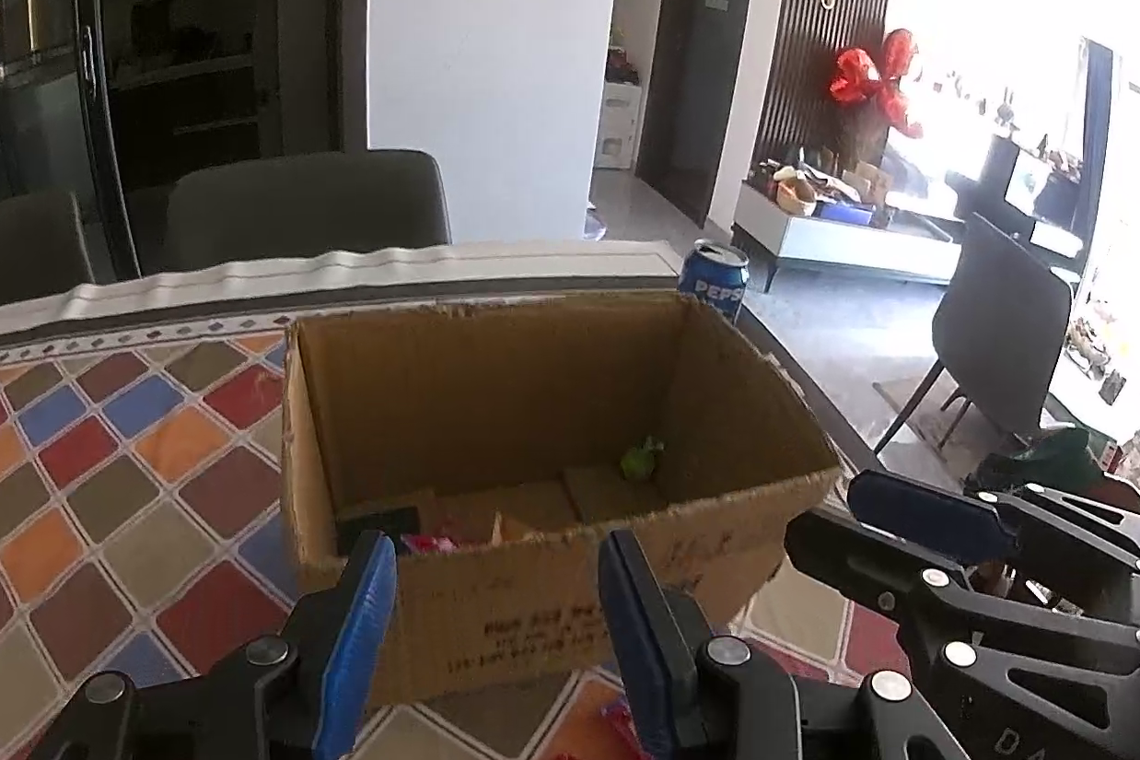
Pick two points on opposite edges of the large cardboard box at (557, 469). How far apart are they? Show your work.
Physical size ≈ 19.4 cm
Opposite edges: (540, 301), (579, 667)
Size in pixels = √((579 − 540)² + (667 − 301)²) = 368 px
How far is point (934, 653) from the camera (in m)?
0.074
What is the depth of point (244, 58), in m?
2.468
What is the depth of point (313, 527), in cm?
22.7
